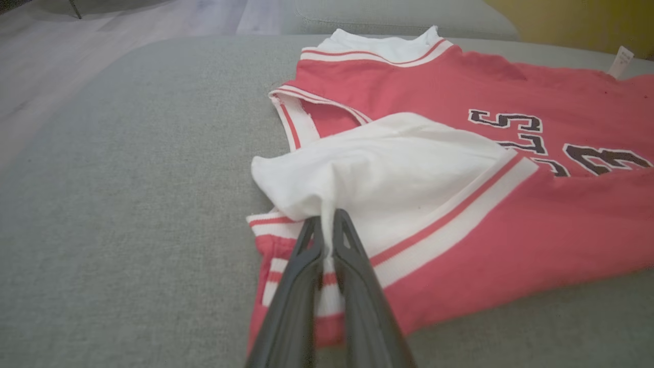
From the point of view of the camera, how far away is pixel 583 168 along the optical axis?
0.530 ft

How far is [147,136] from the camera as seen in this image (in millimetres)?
192

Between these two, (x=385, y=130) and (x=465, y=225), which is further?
(x=385, y=130)

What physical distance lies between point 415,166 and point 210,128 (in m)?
0.156

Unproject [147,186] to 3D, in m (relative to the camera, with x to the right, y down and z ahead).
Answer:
(-0.116, 0.007, 0.161)

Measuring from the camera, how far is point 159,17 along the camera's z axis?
135.0 centimetres

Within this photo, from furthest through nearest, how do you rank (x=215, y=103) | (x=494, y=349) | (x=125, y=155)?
(x=215, y=103), (x=125, y=155), (x=494, y=349)

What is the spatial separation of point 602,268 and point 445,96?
0.499 ft

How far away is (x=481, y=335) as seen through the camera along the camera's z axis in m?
0.120

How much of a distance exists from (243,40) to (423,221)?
1.075ft

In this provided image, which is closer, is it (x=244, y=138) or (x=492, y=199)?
(x=492, y=199)

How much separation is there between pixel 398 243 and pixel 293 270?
0.202ft

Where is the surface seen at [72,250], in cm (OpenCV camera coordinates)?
(-14.2, 4.2, 13.4)

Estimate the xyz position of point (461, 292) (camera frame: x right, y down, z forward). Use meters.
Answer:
(0.056, 0.048, 0.102)

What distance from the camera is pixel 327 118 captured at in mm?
187

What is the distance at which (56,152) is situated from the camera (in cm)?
18.7

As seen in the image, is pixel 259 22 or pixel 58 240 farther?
pixel 259 22

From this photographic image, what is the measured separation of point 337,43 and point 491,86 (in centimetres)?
15.8

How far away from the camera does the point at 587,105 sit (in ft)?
0.711

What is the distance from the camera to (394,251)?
11.2 centimetres

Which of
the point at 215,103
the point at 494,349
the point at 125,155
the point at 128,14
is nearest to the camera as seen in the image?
the point at 494,349

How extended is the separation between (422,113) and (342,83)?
2.79 inches

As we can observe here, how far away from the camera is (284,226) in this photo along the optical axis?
110mm
